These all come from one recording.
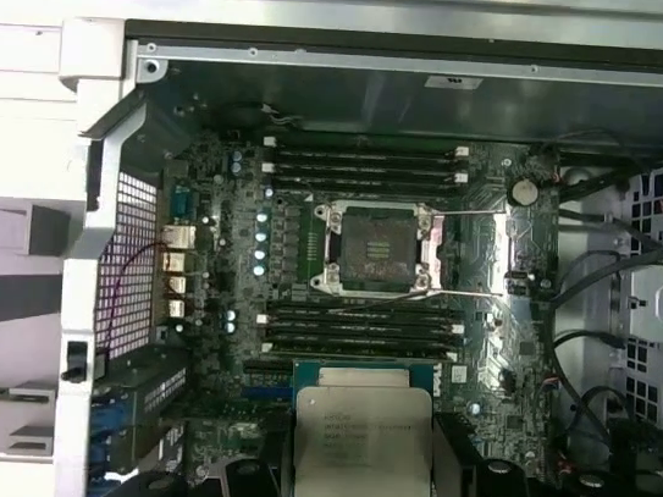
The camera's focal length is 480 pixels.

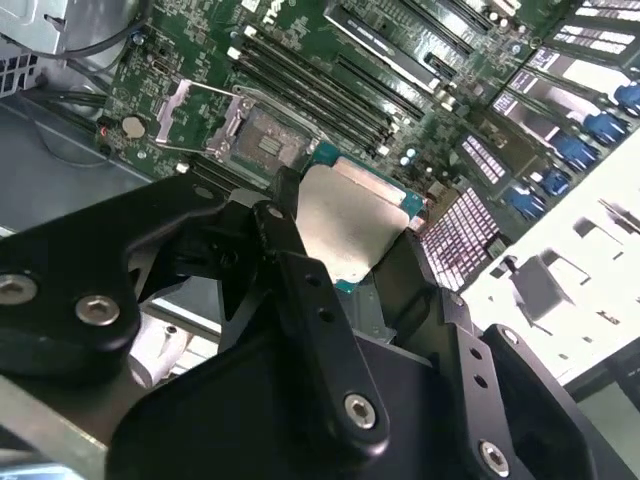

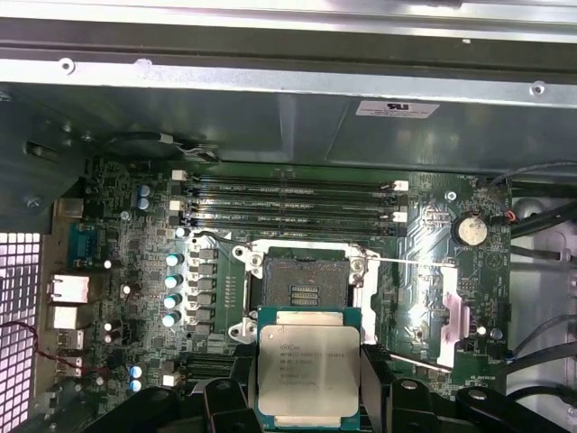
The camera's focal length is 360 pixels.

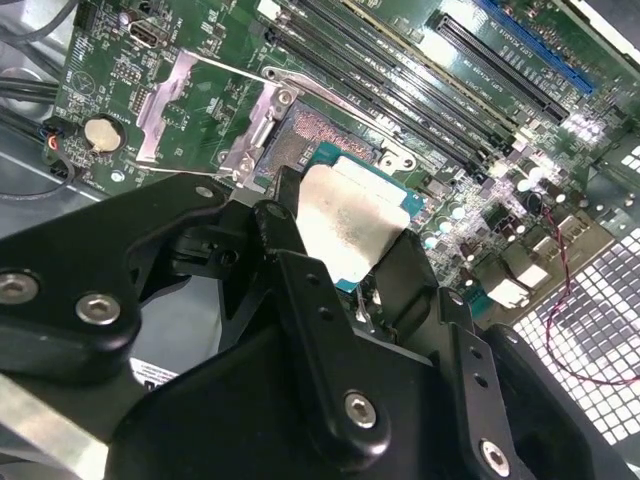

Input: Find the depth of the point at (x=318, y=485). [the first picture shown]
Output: 5.8 in.
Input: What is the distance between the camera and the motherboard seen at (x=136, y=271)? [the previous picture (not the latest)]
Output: 9.9 in.
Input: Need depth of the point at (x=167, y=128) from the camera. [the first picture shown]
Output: 11.7 in.
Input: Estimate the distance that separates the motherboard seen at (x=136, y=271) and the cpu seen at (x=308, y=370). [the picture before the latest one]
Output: 6.3 in.
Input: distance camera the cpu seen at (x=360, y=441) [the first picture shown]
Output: 5.8 in.
